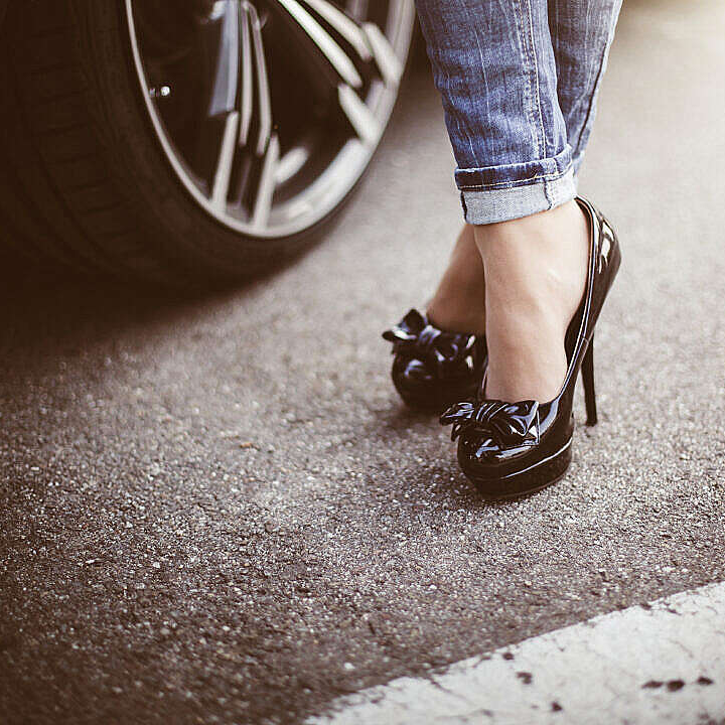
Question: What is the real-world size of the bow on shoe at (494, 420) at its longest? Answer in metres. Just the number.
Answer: 0.070

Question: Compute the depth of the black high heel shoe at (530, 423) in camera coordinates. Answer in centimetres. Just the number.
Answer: 87.9

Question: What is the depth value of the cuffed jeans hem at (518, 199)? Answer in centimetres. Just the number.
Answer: 84.6

